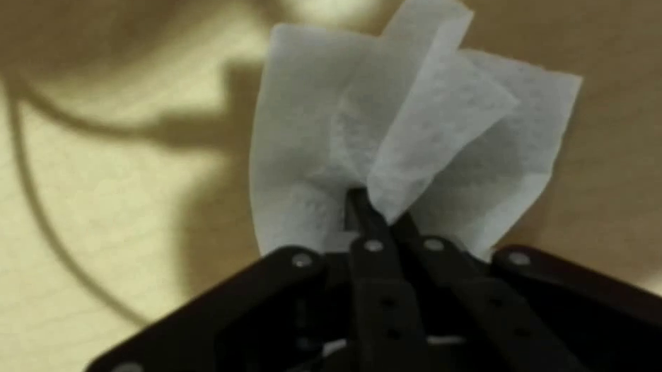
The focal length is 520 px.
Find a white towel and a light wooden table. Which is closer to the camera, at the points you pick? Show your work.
White towel: at (310, 126), depth ≈ 17.0 cm
Light wooden table: at (61, 204), depth ≈ 20.1 cm
Comparison: 17.0 < 20.1
Answer: white towel
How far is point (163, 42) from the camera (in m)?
0.17
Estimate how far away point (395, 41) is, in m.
0.15
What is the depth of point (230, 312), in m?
0.10
